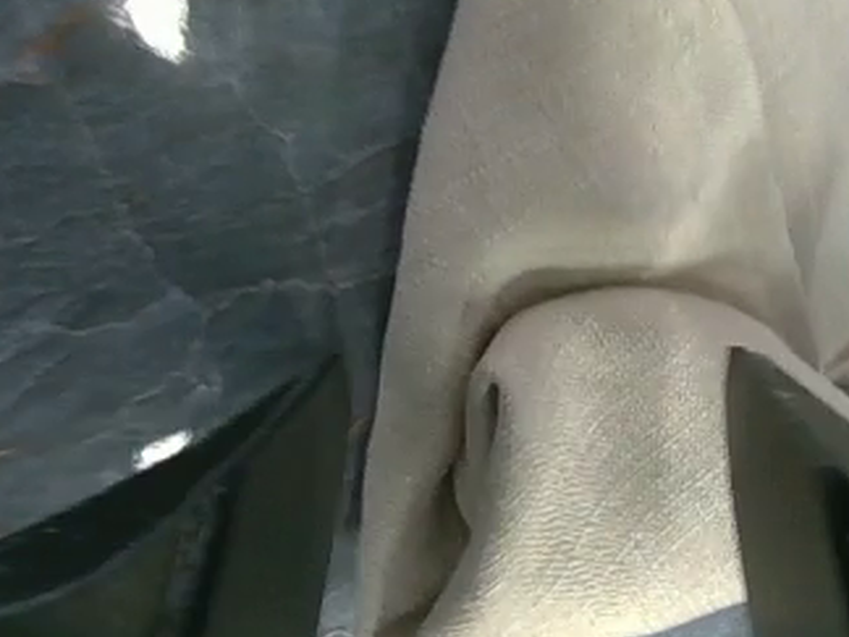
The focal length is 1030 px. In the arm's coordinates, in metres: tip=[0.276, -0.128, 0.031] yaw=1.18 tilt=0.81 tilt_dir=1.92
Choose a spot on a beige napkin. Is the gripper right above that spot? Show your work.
Beige napkin: pixel (803, 93)
Going straight down, the gripper lands at: (457, 332)
Offset right in the picture ≈ 0.084 m
Offset up in the picture ≈ 0.026 m
Picture right, in the arm's axes = (cos(yaw), sin(yaw)) = (cos(1.18), sin(1.18)) = (0.381, 0.925)
Picture up, in the arm's axes = (-sin(yaw), cos(yaw)) = (-0.925, 0.381)
Move = offset right × picture right + offset up × picture up = 0.084 × (0.381, 0.925) + 0.026 × (-0.925, 0.381) = (0.008, 0.088) m
Target = tip + move = (0.276, -0.128) + (0.008, 0.088) = (0.284, -0.040) m
Length of the move = √(0.008² + 0.088²) = 0.088 m
Lined up (within 0.02 m)? 0.088 ≥ 0.02, so no
